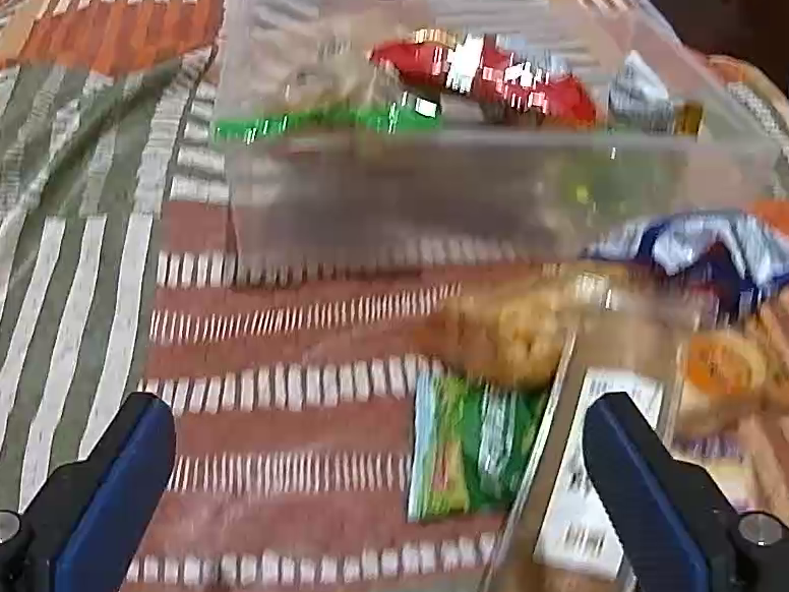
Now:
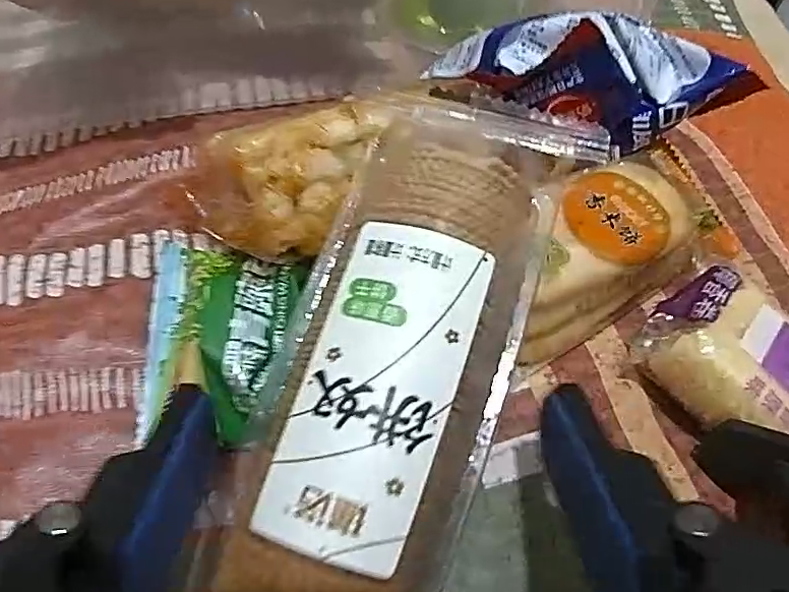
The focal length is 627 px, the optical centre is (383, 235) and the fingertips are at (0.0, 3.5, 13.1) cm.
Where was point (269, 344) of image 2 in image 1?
[504, 443]
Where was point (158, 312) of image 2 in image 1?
[419, 421]
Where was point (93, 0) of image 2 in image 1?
[358, 178]
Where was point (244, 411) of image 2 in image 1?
[485, 488]
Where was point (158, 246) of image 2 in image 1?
[410, 370]
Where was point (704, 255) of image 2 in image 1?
[775, 398]
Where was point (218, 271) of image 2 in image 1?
[464, 394]
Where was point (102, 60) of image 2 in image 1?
[341, 213]
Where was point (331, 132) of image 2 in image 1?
[551, 303]
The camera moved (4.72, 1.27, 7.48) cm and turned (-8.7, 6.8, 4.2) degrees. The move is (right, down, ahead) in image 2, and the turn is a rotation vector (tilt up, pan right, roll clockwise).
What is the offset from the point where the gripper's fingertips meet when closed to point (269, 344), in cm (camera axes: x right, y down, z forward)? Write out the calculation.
Match in image 1: (504, 443)
Lens distortion: too large to triangulate
Estimated depth ≈ 14.0 cm
Right of the camera = (x - centre x) · depth / focal length = (269 - 383) · 14.0 / 627 = -2.5 cm
Down from the camera = (y - centre y) · depth / focal length = (344 - 235) · 14.0 / 627 = 2.4 cm
From the fingertips = (right, down, depth) - fingertips = (-2.5, 2.4, 14.0) - (0.0, 3.5, 13.1) = (-2.5, -1.1, 0.9) cm
Between the fingers? maybe
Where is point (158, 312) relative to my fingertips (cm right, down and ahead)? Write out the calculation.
Match in image 1: (419, 421)
Lens distortion: too large to triangulate
Estimated depth ≈ 15.2 cm
Right of the camera ≈ -5.8 cm
Down from the camera ≈ 2.0 cm
From the fingertips = (right, down, depth) - fingertips = (-5.8, 2.0, 15.2) - (0.0, 3.5, 13.1) = (-5.8, -1.5, 2.1) cm
Between the fingers? no
